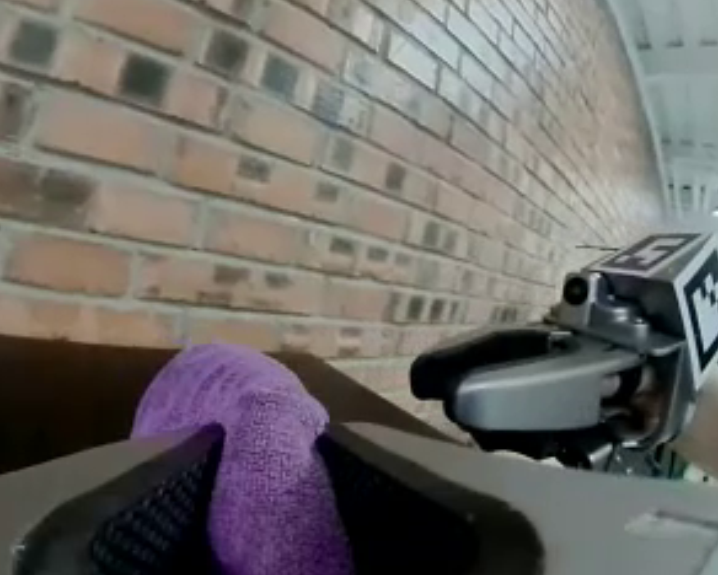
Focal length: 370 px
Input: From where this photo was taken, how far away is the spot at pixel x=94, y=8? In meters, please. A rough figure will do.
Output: around 0.21 m
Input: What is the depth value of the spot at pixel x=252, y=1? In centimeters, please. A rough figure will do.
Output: around 31 cm
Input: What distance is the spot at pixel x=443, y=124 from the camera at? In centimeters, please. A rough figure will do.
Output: around 58 cm
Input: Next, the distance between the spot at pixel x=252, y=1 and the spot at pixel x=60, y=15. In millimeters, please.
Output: around 202 mm
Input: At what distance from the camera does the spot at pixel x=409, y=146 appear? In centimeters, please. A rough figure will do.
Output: around 53 cm
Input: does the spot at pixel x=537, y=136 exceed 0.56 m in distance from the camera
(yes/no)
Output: yes
